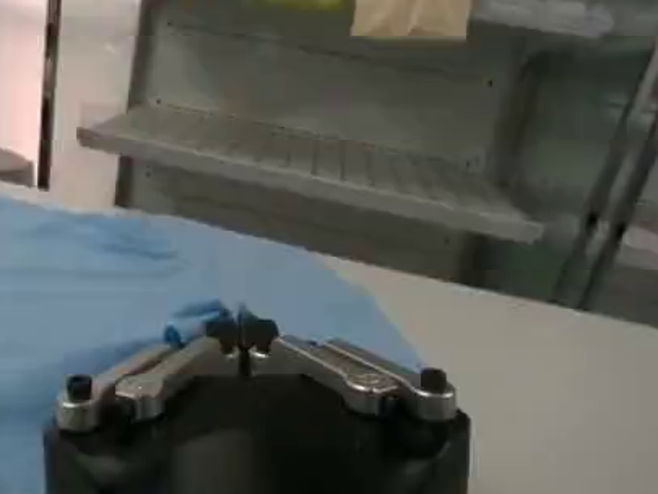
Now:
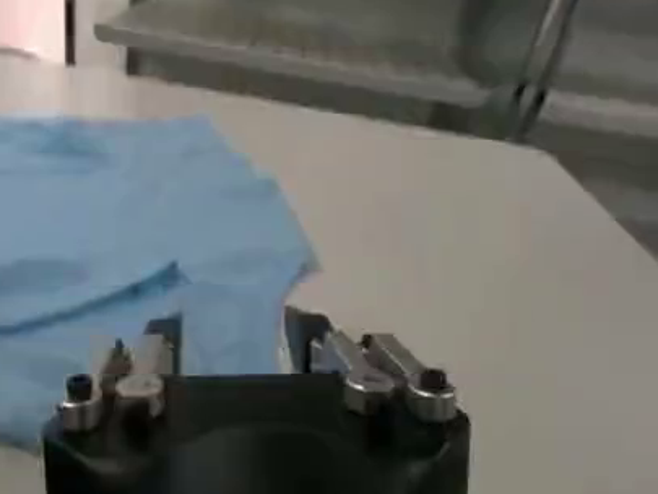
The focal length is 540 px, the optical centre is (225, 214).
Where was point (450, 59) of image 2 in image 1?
[486, 182]
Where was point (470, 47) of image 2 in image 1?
[507, 170]
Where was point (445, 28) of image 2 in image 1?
[477, 148]
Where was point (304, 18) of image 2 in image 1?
[318, 131]
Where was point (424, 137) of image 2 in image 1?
[501, 308]
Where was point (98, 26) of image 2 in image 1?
[81, 131]
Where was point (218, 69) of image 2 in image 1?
[220, 181]
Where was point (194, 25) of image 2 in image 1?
[192, 133]
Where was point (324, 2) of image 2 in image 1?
[340, 114]
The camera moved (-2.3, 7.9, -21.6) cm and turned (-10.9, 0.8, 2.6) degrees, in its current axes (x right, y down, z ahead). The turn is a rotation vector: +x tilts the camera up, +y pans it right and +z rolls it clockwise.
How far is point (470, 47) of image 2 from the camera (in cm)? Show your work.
Same point in image 1: (507, 170)
Lens distortion: small
Without the rotation = (507, 170) rotated by (10.9, -0.8, -2.6) degrees = (503, 51)
Parallax in x = 503 − 470 = 33 px
Pixels from centre = 503 − 225 = 278 px
Depth = (focal length × move right − pixels from centre × move ahead) / parallax = (540 × (-2.3) − 278 × (-21.6)) / 33 = (-1242 − (-6004.8)) / 33 = 4762.8 / 33 = 144.3 cm
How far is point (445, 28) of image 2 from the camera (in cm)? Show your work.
Same point in image 1: (477, 148)
Lens distortion: small
Without the rotation = (477, 148) rotated by (10.9, -0.8, -2.6) degrees = (473, 29)
Parallax in x = 473 − 445 = 28 px
Pixels from centre = 473 − 225 = 248 px
Depth = (focal length × move right − pixels from centre × move ahead) / parallax = (540 × (-2.3) − 248 × (-21.6)) / 28 = (-1242 − (-5356.8)) / 28 = 4114.8 / 28 = 147.0 cm
